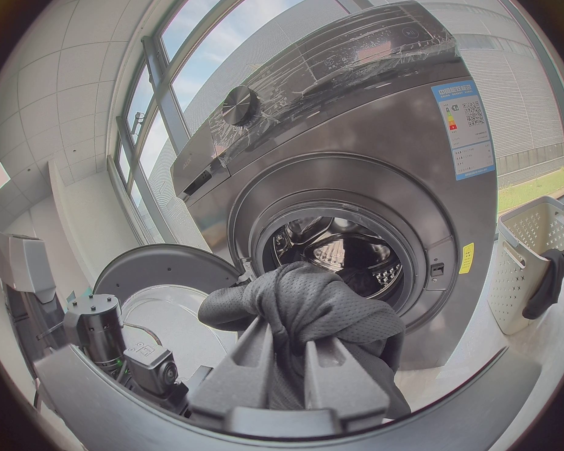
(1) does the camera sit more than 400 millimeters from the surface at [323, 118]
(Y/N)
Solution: N.
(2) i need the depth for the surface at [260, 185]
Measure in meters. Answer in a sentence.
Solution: Looking through the camera, the surface at [260, 185] is about 0.252 meters away.
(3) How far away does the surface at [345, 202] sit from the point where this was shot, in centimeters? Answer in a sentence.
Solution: The camera is separated from the surface at [345, 202] by 20.8 centimeters.
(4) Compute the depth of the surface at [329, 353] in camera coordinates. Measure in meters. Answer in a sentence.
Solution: The estimated depth of the surface at [329, 353] from the camera is 0.056 meters.
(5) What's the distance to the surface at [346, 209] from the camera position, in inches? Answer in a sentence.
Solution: In camera coordinates, the surface at [346, 209] has a depth of 8.2 inches.
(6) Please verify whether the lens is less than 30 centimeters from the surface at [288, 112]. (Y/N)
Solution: Y.
